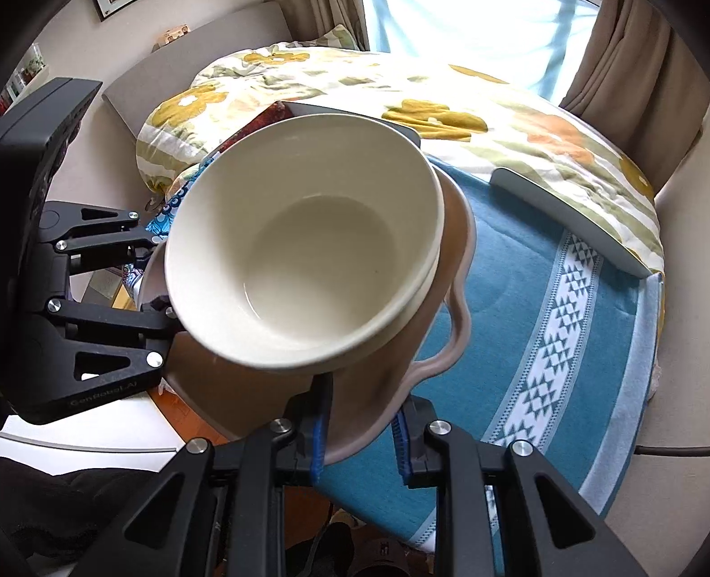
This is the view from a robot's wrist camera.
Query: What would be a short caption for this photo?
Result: Grippers holding stacked dishes in a bedroom
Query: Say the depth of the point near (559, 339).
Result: 22.4 cm
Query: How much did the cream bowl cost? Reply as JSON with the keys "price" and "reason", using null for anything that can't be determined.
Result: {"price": null, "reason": "The photo doesn't show what the bowl cost."}
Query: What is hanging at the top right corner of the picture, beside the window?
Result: A brown curtain
